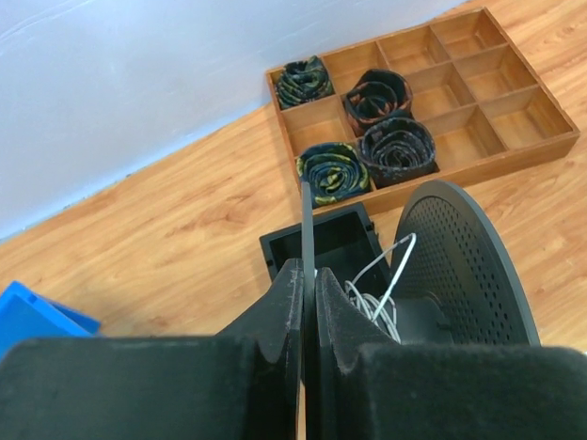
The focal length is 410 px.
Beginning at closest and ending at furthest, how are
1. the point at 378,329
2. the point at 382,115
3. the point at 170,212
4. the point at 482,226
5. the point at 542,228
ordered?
the point at 378,329 < the point at 482,226 < the point at 542,228 < the point at 382,115 < the point at 170,212

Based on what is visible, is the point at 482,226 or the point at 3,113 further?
the point at 3,113

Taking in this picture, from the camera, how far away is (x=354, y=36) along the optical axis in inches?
24.95

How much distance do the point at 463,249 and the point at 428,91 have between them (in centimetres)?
48.9

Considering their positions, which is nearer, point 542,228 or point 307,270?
point 307,270

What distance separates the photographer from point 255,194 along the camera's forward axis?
571 mm

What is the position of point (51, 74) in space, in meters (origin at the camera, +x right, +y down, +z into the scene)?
(-0.282, -0.170, 0.484)

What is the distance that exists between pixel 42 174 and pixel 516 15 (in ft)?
2.505

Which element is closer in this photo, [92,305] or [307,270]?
[307,270]

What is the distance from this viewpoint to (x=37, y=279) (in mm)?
575

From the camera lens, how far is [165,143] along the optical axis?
0.633 meters

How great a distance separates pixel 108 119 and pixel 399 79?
0.392 metres

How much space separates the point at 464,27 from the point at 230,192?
43.9 cm

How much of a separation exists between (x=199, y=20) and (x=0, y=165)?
0.320 meters

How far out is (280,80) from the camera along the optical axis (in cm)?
60.8

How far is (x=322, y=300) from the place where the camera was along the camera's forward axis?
0.106m

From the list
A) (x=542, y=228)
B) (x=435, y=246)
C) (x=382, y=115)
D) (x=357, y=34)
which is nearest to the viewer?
(x=435, y=246)

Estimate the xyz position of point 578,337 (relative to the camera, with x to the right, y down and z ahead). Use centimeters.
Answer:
(30.1, 12.4, 41.0)

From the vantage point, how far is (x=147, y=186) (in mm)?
614

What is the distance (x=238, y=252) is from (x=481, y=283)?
1.341 feet

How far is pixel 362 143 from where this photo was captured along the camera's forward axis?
1.632 feet

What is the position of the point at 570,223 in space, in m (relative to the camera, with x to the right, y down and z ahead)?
(0.332, 0.004, 0.466)

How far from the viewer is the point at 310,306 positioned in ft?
0.366
